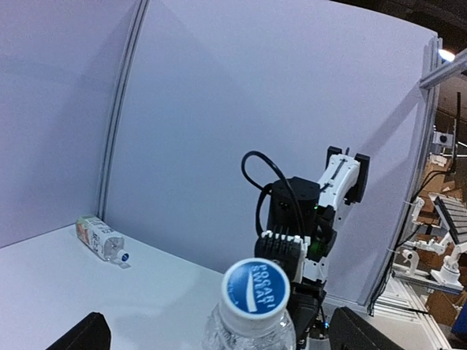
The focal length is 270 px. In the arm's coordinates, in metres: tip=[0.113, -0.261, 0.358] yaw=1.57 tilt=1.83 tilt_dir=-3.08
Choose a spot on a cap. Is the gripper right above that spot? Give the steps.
Cap: at (256, 288)
Where the gripper would land: below the image
Gap right in the image ≈ 0.019 m
Gap up in the image ≈ 0.019 m
Image right, in the arm's axes = (cos(yaw), sin(yaw)) = (cos(1.57), sin(1.57)) = (0.001, 1.000)
Image up, in the arm's axes = (-sin(yaw), cos(yaw)) = (-1.000, 0.001)
Move = gap right * image right + gap up * image up = 0.019 * (0.001, 1.000) + 0.019 * (-1.000, 0.001) = (-0.019, 0.019) m
Target = tip + move = (0.113, -0.261) + (-0.019, 0.019) = (0.094, -0.242) m
Distance to move = sqrt((-0.019)^2 + 0.019^2) = 0.027 m
Lined up (within 0.02 m)? 0.027 >= 0.02, so no
